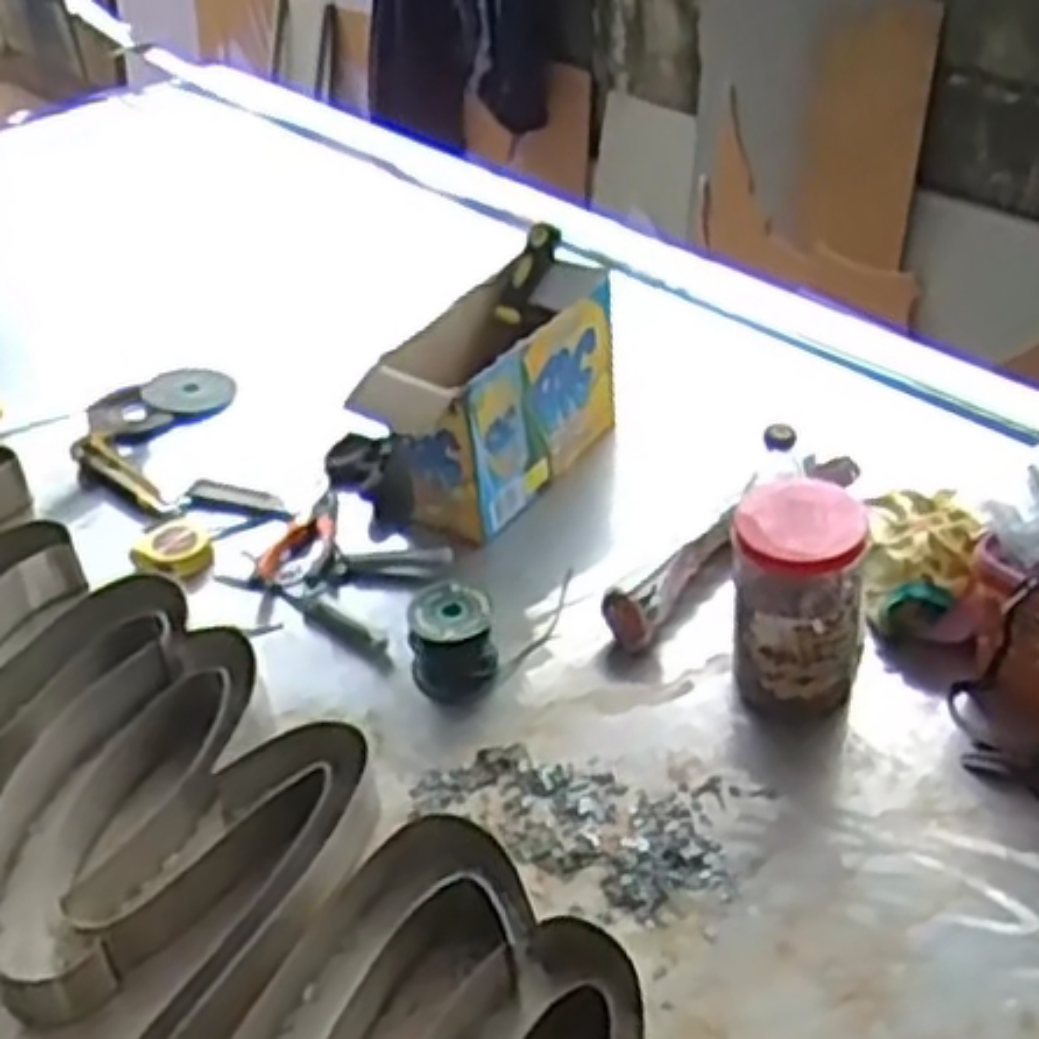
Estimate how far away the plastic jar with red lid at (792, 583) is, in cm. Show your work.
Edge pixels: (801, 476), (801, 719)
True size: about 19.2 cm
Apparent size = 719 - 476 = 243 px
Focal length: about 1410 px
Depth = focal length * true size / apparent size = 1410 * 19.2 / 243 = 111.4 cm
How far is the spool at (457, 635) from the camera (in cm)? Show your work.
Edge pixels: (451, 581), (451, 704)
True size: about 10.0 cm
Apparent size = 704 - 581 = 123 px
Depth = focal length * true size / apparent size = 1410 * 10.0 / 123 = 114.6 cm
